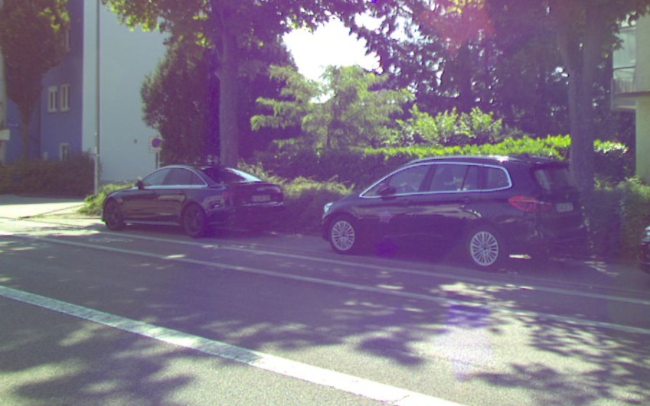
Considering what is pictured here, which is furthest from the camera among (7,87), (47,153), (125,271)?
(47,153)

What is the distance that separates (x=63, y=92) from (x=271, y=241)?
24.9 meters

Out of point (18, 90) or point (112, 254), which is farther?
point (18, 90)

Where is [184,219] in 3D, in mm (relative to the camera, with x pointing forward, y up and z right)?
(15697, -315, -2818)

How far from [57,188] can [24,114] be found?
135 inches

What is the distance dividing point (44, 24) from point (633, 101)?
23592 millimetres

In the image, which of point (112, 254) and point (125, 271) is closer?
point (125, 271)

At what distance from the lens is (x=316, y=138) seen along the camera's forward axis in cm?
2400

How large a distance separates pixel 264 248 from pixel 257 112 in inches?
475

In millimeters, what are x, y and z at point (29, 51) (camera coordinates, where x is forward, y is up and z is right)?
(31688, 6055, -12029)

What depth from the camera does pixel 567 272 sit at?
10.7 m

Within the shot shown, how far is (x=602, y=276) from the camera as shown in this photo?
33.9ft

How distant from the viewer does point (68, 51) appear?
36.2 m

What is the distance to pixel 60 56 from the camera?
32.8m

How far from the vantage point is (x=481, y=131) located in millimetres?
24898

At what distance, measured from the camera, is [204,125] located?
25.4 metres

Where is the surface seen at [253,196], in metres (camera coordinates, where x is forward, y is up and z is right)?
(15.18, 0.13, -1.39)

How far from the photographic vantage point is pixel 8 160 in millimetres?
37238

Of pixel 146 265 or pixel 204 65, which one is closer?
pixel 146 265

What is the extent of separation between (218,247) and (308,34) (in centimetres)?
905

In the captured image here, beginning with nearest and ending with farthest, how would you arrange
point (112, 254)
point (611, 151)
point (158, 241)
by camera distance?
point (112, 254)
point (158, 241)
point (611, 151)

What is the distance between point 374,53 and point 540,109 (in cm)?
834

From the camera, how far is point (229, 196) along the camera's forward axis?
15.1m
